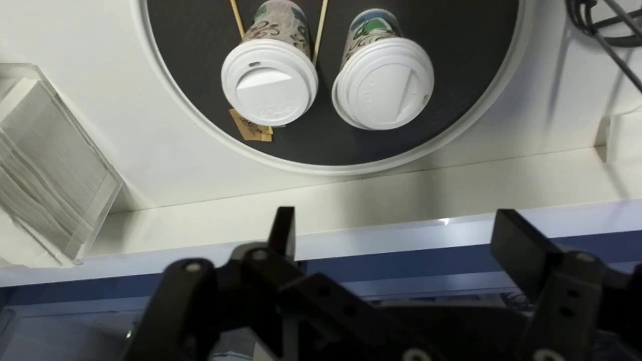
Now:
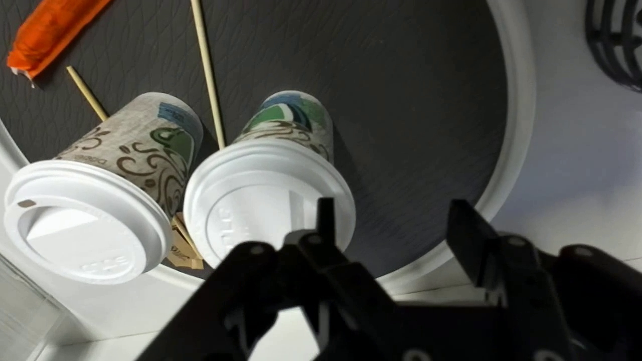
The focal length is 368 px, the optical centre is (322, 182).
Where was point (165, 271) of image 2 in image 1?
[235, 143]
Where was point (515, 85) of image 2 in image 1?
[522, 22]
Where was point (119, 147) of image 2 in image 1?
[290, 36]
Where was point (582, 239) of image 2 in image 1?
[533, 135]
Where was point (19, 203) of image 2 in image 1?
[249, 64]
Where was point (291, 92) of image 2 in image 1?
[380, 10]
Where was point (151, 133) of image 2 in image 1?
[297, 29]
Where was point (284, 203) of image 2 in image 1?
[405, 76]
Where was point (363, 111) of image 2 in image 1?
[423, 29]
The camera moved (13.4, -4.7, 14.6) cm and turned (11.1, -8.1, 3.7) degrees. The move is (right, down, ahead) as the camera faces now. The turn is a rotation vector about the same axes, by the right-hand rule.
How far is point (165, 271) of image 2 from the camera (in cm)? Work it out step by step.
Match in image 1: (235, 143)
Lens distortion: small
Corrected for the turn = (235, 143) rotated by (-11.1, 8.1, -3.7) degrees = (289, 219)
Shift in x = 289 − 165 = 124 px
Pixels from centre = 289 − 322 = -33 px
Depth = (focal length × move right − pixels from centre × move ahead) ÷ shift = (368 × 13.4 − (-33) × 14.6) ÷ 124 = (4931.2 − (-481.8)) ÷ 124 = 5413 ÷ 124 = 43.7 cm
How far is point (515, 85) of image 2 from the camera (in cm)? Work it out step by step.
Match in image 1: (522, 22)
Lens distortion: small
Corrected for the turn = (522, 22) rotated by (-11.1, 8.1, -3.7) degrees = (569, 77)
Shift in x = 569 − 515 = 54 px
Pixels from centre = 569 − 322 = 247 px
Depth = (focal length × move right − pixels from centre × move ahead) ÷ shift = (368 × 13.4 − 247 × 14.6) ÷ 54 = (4931.2 − 3606.2) ÷ 54 = 1325 ÷ 54 = 24.5 cm
